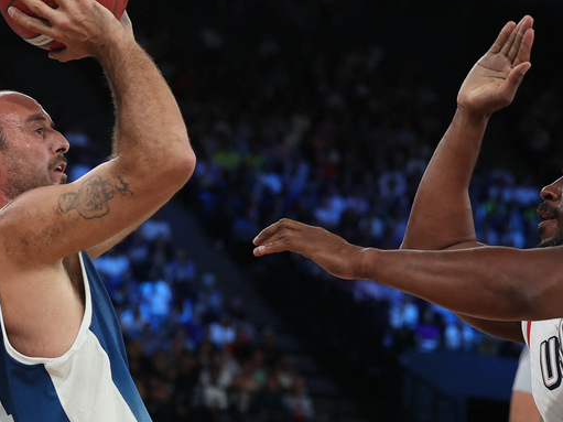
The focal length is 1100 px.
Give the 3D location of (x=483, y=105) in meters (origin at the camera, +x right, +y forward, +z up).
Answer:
(0.76, 4.17, 0.40)

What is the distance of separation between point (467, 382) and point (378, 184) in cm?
532

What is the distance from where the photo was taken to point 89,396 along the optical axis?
10.3ft

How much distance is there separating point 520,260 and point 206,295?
14.3m

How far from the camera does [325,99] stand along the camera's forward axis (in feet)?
78.1

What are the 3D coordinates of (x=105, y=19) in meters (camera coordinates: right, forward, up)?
(-0.51, 3.21, 0.55)

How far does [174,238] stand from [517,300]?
16388mm

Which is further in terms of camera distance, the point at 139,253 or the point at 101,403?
the point at 139,253

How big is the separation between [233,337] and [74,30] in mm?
13472

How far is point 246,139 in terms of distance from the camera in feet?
69.3

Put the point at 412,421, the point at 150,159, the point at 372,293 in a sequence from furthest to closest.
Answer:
the point at 372,293, the point at 412,421, the point at 150,159

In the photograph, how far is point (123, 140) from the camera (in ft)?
10.1

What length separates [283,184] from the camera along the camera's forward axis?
65.7 feet

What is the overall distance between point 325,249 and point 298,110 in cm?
1979

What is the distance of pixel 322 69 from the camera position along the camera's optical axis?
24444 mm

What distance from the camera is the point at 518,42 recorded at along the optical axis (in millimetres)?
4158

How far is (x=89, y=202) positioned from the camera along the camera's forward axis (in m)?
3.04

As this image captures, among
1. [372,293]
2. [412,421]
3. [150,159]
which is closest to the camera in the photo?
[150,159]

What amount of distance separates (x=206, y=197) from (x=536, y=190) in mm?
6912

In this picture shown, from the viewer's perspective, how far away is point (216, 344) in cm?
1612

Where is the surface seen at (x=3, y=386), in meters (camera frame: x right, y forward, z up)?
(-0.80, 3.19, -0.51)

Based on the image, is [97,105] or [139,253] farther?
[97,105]

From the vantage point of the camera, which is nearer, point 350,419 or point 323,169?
point 350,419
